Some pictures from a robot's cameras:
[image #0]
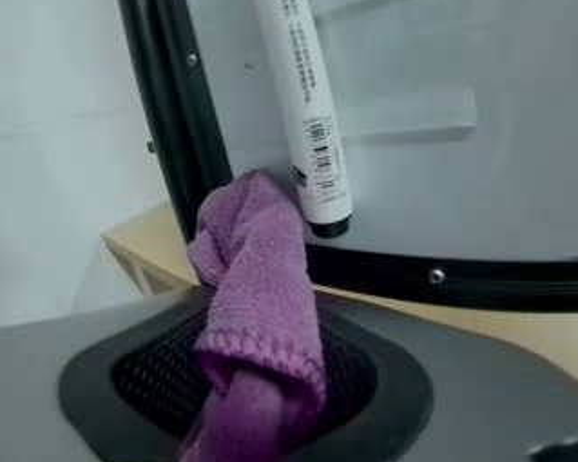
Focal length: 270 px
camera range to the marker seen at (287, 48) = 2.7 inches.
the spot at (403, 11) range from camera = 2.3 inches.
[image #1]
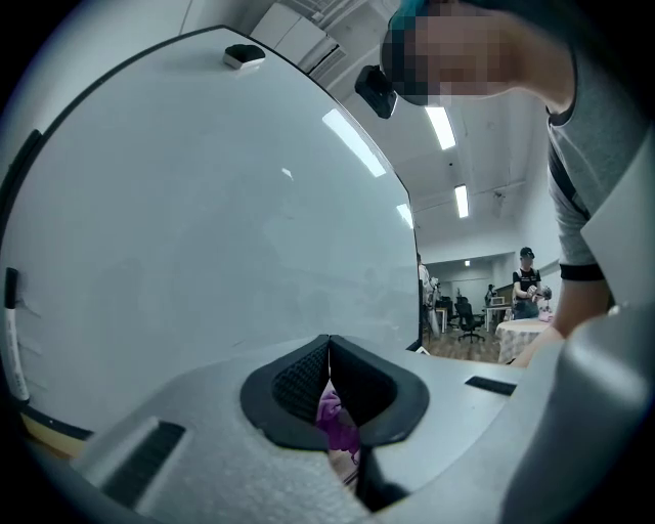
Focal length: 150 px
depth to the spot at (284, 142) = 9.5 inches.
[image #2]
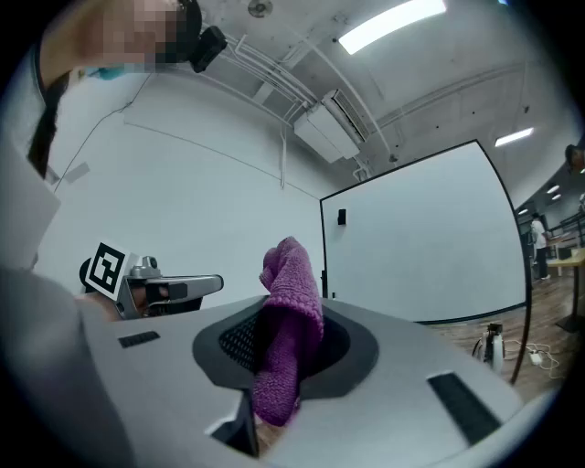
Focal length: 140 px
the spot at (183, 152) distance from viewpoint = 33.8 inches.
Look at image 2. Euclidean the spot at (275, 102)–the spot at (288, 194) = 57.9 inches.
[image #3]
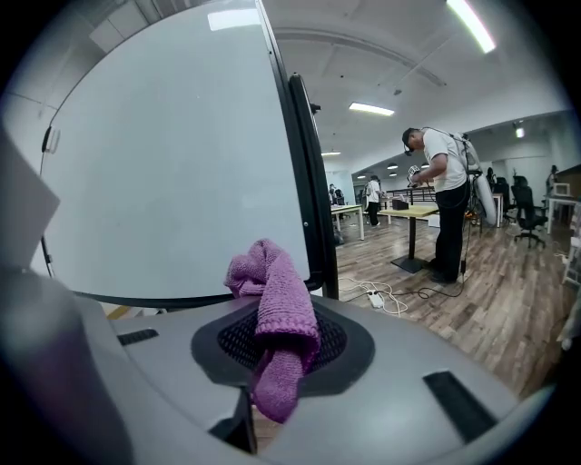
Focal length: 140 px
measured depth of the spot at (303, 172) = 7.1 inches.
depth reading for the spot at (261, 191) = 7.1 inches.
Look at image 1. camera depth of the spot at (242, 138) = 7.3 inches.
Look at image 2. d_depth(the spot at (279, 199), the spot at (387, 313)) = 32.7 inches.
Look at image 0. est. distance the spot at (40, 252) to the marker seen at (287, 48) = 21.3 inches.
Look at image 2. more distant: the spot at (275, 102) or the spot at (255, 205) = The spot at (275, 102).
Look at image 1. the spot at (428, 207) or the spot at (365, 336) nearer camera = The spot at (365, 336).
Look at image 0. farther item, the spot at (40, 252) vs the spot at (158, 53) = The spot at (40, 252).
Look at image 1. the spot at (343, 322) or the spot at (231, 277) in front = The spot at (231, 277).
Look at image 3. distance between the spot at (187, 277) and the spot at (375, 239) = 122.4 inches.
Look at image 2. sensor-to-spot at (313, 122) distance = 58.1 inches.
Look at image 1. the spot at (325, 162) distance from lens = 12.7 inches.
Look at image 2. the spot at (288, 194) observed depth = 60.5 inches.
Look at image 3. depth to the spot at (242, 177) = 6.9 inches.
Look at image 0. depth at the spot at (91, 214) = 17.5 inches.
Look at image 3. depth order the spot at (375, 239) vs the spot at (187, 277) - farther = The spot at (375, 239).
